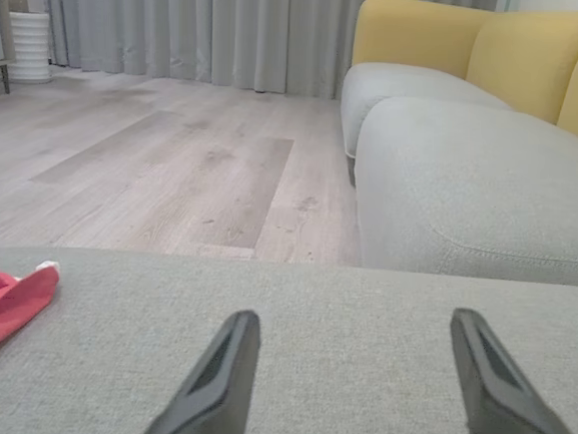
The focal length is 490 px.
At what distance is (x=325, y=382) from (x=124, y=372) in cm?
10.3

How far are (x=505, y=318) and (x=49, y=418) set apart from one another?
10.91 inches

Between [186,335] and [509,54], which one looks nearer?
[186,335]

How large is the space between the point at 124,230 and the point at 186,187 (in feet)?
1.192

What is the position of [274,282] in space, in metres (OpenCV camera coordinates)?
(-0.010, 0.048, 0.362)

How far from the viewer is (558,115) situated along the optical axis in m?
1.571

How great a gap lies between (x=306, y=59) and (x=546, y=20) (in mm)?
2005

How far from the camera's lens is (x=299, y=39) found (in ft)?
11.661

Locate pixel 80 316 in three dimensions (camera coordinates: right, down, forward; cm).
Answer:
(-12.5, 6.1, 30.8)

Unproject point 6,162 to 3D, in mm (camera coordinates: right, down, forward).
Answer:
(-910, -168, 1741)

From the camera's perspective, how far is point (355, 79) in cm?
228.3

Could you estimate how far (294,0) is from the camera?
11.416 feet

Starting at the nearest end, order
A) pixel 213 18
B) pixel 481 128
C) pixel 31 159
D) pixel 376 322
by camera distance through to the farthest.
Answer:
pixel 376 322
pixel 481 128
pixel 31 159
pixel 213 18

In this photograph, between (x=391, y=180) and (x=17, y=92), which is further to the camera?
(x=17, y=92)

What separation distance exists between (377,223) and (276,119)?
1990 millimetres

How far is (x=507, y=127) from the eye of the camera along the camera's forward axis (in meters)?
1.114

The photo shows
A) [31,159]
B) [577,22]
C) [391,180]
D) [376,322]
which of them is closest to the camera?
[376,322]

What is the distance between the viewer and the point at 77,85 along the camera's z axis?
3.115m

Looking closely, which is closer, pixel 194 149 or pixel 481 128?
pixel 481 128

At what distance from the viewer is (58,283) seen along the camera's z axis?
1.143ft

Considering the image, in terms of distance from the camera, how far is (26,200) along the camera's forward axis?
4.755 ft

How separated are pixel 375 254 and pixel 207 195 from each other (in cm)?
85.6

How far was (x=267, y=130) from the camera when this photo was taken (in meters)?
2.498
